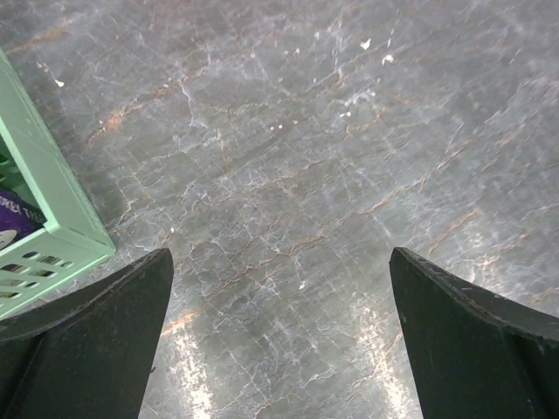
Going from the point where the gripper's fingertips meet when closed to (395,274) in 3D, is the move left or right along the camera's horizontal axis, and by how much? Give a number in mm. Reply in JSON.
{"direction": "right", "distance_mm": 44}

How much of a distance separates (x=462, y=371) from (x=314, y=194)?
0.22 m

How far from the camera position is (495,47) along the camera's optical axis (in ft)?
1.18

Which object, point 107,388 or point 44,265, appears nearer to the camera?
point 107,388

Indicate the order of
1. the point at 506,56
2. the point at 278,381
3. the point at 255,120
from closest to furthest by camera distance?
the point at 278,381
the point at 255,120
the point at 506,56

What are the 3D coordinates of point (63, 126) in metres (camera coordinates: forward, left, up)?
(0.303, 0.173, 0.067)

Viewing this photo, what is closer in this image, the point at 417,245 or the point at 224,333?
the point at 224,333

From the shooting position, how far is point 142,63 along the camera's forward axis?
0.32m

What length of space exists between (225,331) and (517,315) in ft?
0.73

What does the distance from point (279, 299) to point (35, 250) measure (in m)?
0.16

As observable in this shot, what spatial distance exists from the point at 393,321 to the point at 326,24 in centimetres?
26.9

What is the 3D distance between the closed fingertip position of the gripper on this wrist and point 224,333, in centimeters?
14.7

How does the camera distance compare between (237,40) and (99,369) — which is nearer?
(99,369)

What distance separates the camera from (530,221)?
0.31m

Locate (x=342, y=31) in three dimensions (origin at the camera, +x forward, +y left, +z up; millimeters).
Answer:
(348, -59, 165)

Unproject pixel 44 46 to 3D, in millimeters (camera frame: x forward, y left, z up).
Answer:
(319, 199, 138)

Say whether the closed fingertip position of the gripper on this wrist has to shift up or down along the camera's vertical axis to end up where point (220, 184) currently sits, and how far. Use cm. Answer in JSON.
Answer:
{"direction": "up", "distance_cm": 3.9}

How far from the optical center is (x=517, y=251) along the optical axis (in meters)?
0.31

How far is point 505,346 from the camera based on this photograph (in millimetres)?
72

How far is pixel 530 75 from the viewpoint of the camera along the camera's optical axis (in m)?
0.35

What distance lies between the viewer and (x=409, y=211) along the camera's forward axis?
0.31m

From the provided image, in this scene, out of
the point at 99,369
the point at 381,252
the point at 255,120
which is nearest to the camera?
the point at 99,369

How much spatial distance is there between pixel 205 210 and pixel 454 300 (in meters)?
0.23

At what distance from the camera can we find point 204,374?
26.3 centimetres

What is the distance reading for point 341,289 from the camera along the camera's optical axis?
11.27 inches

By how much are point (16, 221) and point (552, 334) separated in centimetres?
22.5

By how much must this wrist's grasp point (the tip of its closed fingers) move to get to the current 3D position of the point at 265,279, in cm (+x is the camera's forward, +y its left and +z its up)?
(13.5, 1.1, -3.4)
